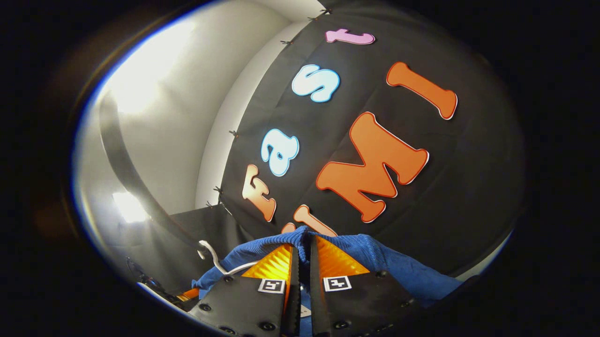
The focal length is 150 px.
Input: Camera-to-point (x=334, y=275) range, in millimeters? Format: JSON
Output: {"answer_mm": 74}
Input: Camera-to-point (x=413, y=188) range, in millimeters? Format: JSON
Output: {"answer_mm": 402}
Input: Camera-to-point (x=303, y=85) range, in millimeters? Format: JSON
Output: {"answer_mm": 597}
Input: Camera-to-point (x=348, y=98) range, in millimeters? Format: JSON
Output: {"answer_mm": 483}
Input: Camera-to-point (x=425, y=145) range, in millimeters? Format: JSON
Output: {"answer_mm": 355}
